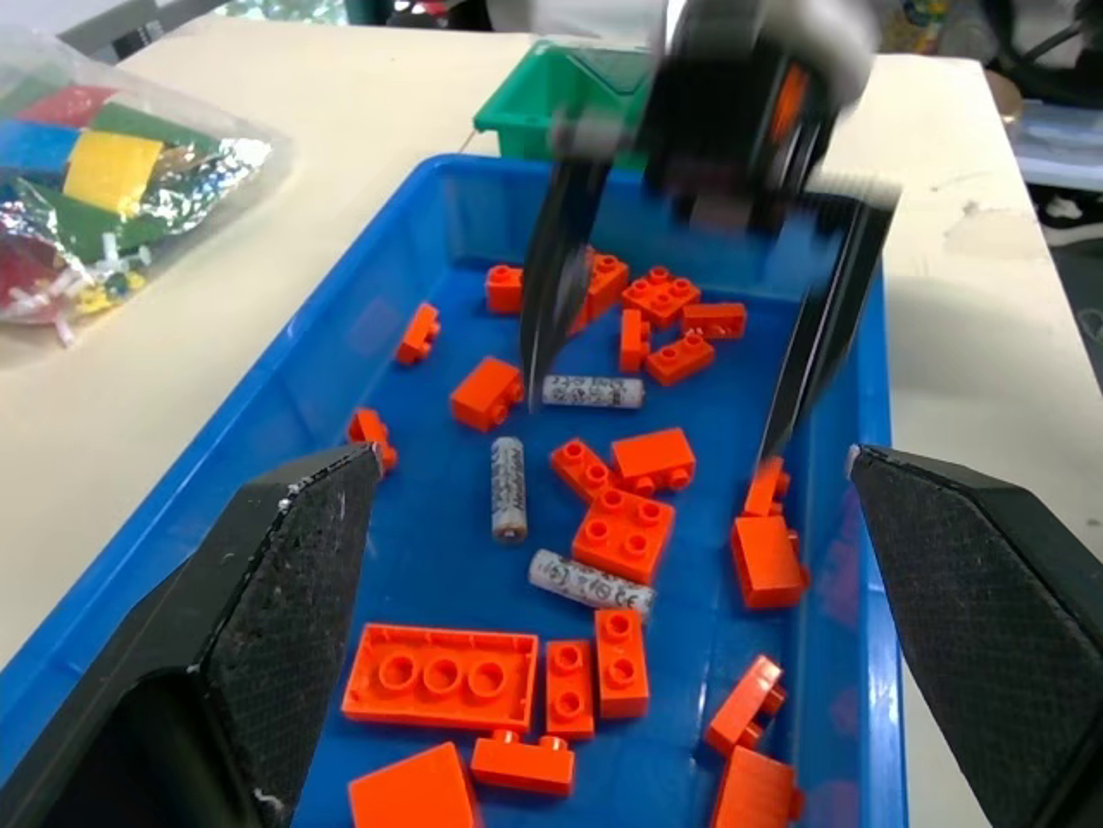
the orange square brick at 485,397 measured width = 1 in
